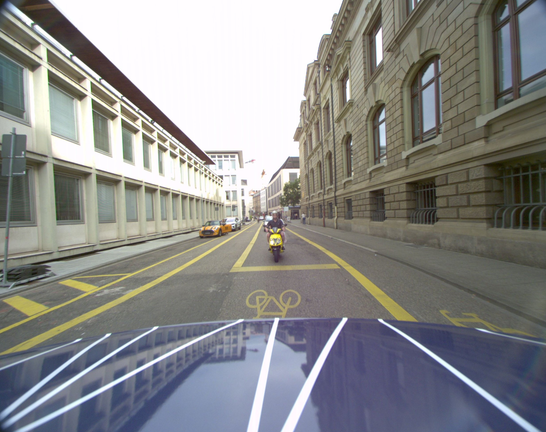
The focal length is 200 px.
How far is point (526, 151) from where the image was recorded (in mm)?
4603

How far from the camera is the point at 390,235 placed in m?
9.94

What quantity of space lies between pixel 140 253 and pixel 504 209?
46.5 ft

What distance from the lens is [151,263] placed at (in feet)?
26.6

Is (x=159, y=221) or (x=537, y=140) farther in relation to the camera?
(x=159, y=221)

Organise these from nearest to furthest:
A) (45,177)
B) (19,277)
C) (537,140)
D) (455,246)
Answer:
(537,140), (19,277), (455,246), (45,177)

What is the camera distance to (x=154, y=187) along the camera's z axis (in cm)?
1527

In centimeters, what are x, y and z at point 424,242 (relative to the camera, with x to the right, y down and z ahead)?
(593, 104, 773)

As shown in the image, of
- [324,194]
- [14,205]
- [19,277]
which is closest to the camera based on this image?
[19,277]

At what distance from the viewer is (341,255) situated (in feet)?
26.1

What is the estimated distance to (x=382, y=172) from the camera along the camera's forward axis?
35.5 feet

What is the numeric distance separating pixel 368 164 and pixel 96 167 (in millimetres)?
15089

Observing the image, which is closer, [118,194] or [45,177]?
[45,177]

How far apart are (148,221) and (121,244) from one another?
349 centimetres

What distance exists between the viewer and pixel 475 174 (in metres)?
5.78

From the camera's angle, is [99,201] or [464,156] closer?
[464,156]

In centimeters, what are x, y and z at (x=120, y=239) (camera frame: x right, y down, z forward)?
(-881, 134, 1184)

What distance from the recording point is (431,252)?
23.9 ft

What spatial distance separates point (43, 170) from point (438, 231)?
14.9 meters

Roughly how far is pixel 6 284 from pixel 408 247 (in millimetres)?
12796

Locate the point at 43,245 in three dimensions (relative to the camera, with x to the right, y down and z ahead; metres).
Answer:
(-8.82, 1.14, 7.95)

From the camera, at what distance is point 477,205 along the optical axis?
5754 millimetres

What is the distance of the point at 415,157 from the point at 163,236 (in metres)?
17.2
